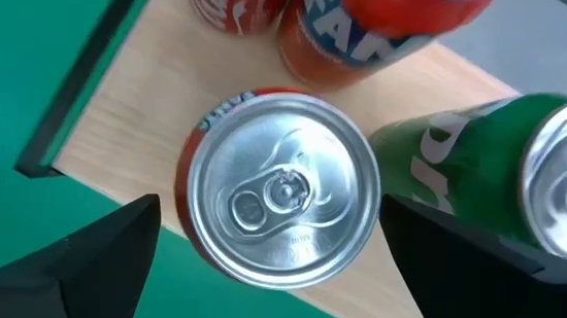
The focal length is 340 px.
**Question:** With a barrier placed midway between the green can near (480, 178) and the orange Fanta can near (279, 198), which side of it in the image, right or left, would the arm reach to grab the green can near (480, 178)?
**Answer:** Right.

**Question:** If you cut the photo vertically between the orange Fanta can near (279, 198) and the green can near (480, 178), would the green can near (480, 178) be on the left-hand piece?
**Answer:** No.

